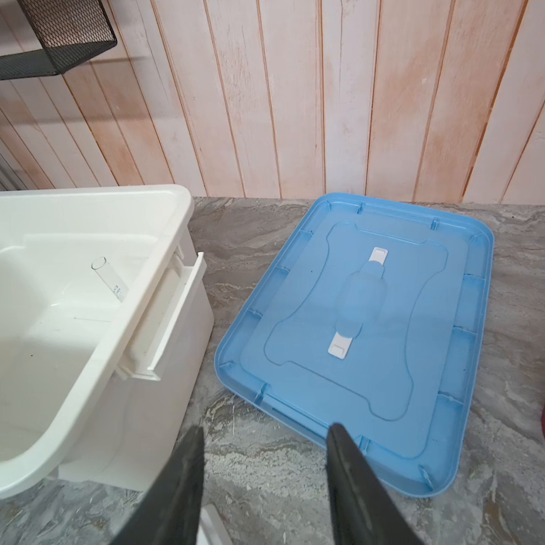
**Question:** Should a hand pushing the blue lid toward the gripper rest on its left side, camera's view? Format: JSON
**Answer:** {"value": "no"}

**Question:** From the wrist camera's view, which side of the blue lid faces toward the gripper: left or right? Format: JSON
**Answer:** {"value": "left"}

